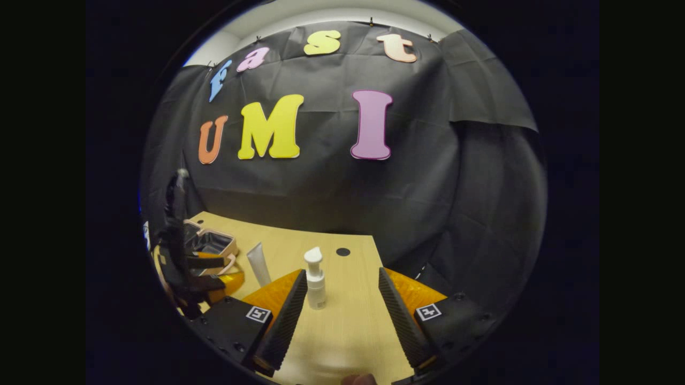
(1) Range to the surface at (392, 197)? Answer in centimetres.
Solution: 72.6 cm
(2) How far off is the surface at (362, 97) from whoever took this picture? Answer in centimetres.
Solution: 57.0 cm
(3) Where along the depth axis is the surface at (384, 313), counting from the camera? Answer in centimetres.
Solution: 39.4 cm
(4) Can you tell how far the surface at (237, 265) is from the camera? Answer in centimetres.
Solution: 53.4 cm
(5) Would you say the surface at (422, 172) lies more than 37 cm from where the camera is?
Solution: yes
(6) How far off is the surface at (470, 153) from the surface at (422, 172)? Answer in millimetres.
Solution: 270 mm
